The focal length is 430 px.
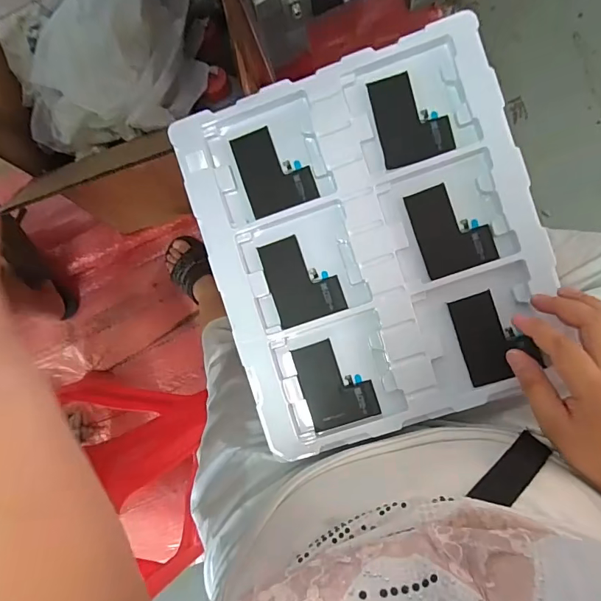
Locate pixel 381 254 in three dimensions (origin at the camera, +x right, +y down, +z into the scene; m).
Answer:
(0.071, -0.038, 0.374)

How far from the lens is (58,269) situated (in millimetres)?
980

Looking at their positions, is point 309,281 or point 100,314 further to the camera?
point 100,314

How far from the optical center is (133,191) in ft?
2.954

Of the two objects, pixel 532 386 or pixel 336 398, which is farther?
pixel 336 398

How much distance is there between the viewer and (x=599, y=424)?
277 mm

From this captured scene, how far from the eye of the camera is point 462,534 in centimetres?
20.5

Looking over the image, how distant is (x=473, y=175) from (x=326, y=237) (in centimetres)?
13.6

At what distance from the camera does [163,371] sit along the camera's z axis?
1.003 meters

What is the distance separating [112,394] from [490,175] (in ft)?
2.662

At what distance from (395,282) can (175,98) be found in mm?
521

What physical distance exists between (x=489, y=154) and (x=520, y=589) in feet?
1.068

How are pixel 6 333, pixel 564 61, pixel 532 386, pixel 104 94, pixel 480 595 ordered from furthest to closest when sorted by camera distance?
1. pixel 564 61
2. pixel 104 94
3. pixel 532 386
4. pixel 6 333
5. pixel 480 595

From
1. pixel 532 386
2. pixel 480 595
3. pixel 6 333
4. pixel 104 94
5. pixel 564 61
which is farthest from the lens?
pixel 564 61

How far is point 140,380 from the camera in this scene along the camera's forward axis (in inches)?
39.43

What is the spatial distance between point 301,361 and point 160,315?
0.717 m

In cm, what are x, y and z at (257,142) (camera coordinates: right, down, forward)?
(-3.7, -13.9, 40.4)

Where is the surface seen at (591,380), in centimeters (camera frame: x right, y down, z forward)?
(19.8, 5.4, 27.9)

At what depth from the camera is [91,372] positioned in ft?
3.433

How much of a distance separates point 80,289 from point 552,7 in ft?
3.902

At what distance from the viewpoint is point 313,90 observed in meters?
0.393

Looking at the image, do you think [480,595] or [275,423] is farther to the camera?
[275,423]

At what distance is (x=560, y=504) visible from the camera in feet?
0.878
